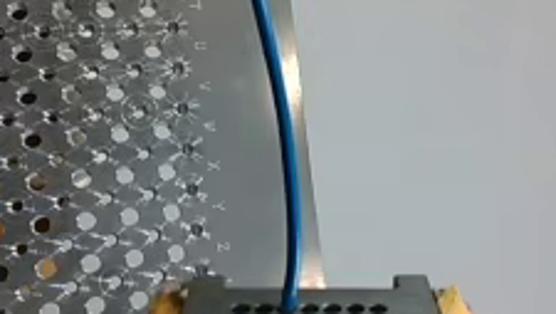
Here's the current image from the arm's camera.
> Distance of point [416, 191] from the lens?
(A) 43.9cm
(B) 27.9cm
A
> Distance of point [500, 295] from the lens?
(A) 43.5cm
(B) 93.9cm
A
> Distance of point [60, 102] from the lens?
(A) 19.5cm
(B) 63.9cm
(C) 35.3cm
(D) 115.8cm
C
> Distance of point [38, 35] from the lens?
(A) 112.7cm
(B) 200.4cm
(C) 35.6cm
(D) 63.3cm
C
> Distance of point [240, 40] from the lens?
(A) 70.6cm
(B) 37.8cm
B
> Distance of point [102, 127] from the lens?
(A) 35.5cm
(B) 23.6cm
A
